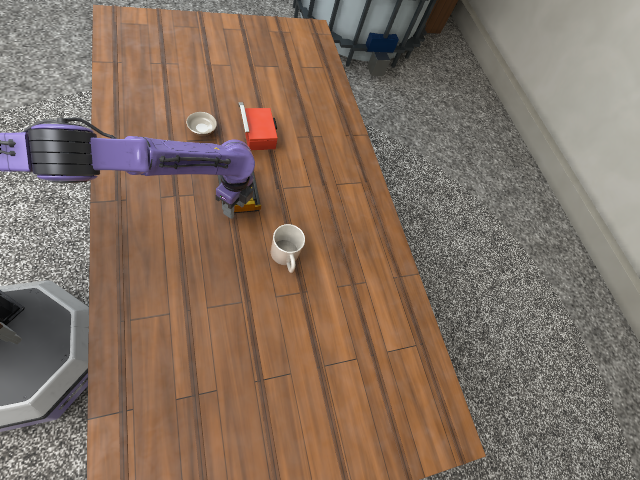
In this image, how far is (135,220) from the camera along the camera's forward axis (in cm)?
103.8

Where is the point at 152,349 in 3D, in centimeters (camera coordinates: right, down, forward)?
(-39.9, 26.1, 90.2)

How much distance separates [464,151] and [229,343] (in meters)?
2.244

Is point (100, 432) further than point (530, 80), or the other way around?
point (530, 80)

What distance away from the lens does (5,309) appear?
50.60 inches

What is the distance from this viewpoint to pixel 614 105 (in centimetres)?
225.3

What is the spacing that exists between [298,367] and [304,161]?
65.9 centimetres

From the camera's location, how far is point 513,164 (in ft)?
8.746

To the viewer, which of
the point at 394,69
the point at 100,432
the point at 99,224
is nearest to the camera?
the point at 100,432

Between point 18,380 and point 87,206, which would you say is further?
point 87,206

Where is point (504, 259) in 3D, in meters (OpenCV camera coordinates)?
(1.103, 0.117, 2.262)

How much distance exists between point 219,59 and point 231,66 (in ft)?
0.171

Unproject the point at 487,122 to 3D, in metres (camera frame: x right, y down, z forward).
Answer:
(1.245, -0.873, 2.813)

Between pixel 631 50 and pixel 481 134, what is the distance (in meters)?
0.896

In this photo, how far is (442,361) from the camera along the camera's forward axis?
105.1 centimetres

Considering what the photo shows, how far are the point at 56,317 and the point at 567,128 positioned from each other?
3.050 metres

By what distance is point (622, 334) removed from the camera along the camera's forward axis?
2.205m

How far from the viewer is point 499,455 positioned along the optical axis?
173.7cm

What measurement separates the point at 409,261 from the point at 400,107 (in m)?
1.825

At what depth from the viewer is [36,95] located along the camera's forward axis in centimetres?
205.6

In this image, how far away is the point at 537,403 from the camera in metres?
1.893

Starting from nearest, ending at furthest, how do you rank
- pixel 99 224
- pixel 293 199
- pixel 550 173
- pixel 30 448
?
pixel 99 224
pixel 293 199
pixel 30 448
pixel 550 173

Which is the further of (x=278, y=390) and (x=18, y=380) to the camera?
(x=18, y=380)
